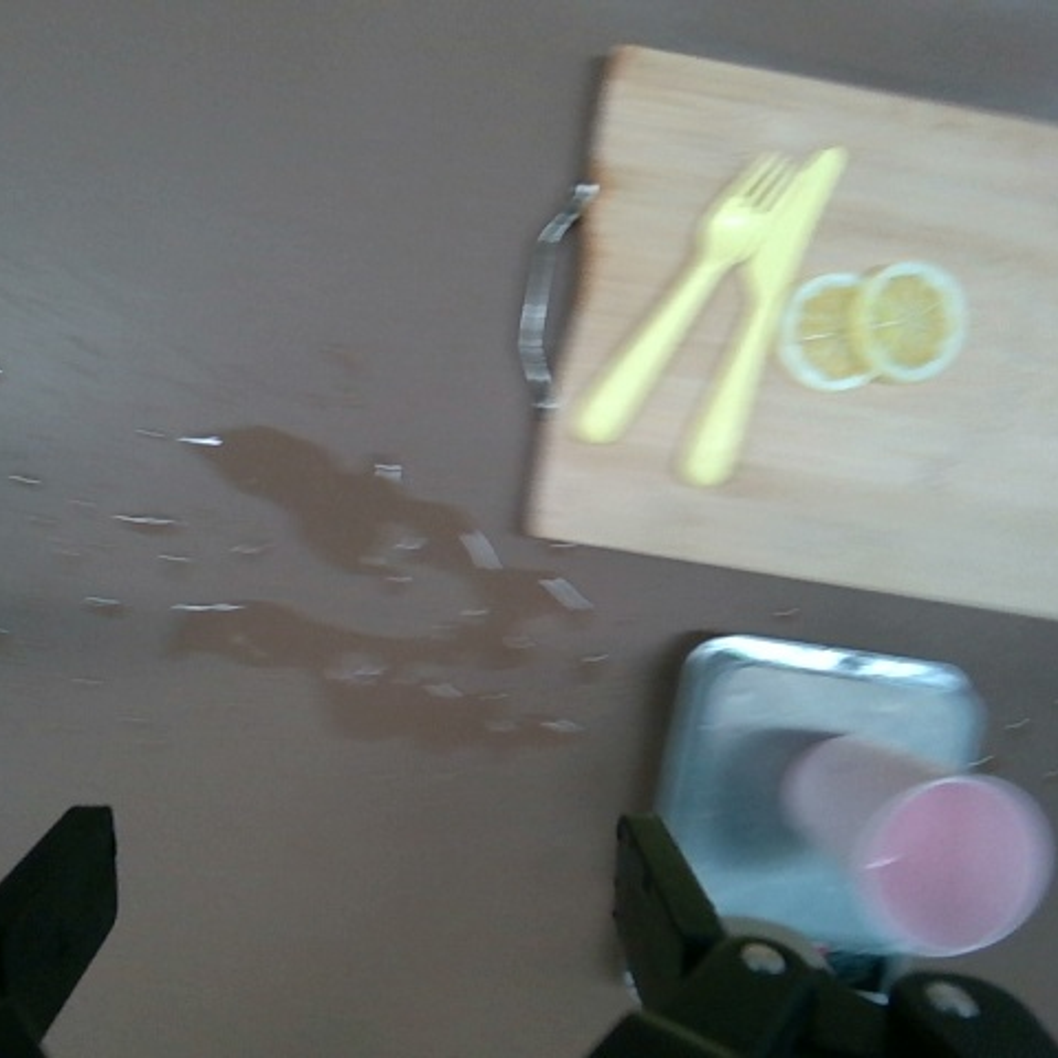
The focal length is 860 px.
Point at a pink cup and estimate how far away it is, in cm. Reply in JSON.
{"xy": [946, 854], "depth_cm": 34.3}
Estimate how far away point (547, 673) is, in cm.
45.1
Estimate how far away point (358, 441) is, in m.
0.432
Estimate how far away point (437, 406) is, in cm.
43.1
